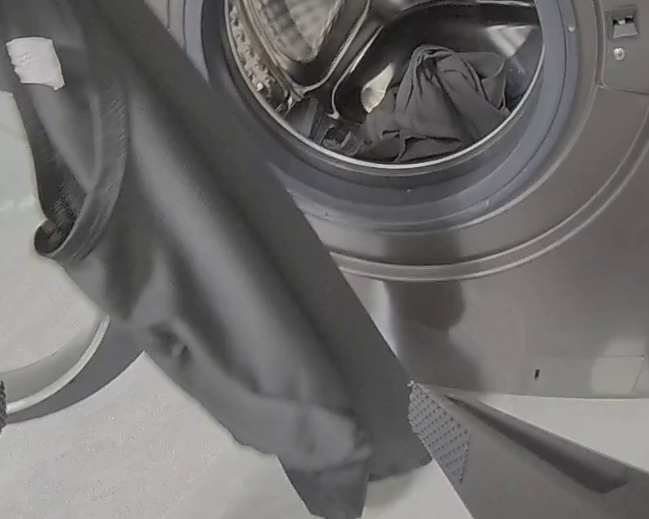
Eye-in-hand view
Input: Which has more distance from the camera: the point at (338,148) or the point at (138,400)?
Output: point at (138,400)
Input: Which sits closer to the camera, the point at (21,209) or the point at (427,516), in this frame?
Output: point at (21,209)
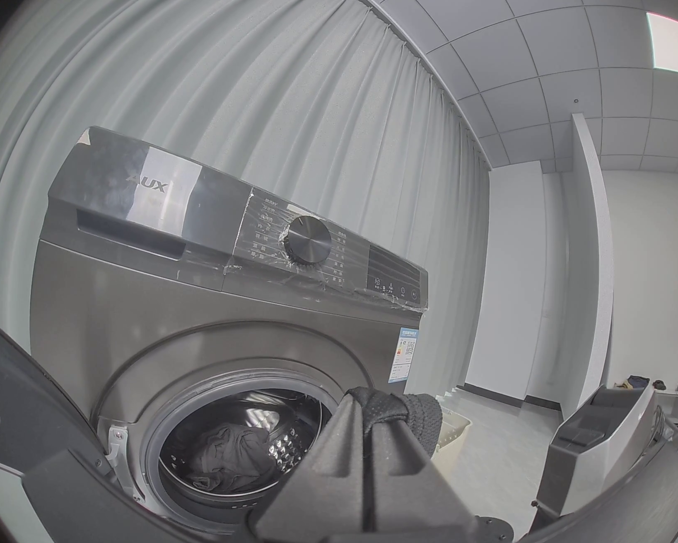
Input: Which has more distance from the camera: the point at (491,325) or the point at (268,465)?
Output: point at (491,325)
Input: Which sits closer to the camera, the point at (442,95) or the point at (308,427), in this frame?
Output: point at (308,427)
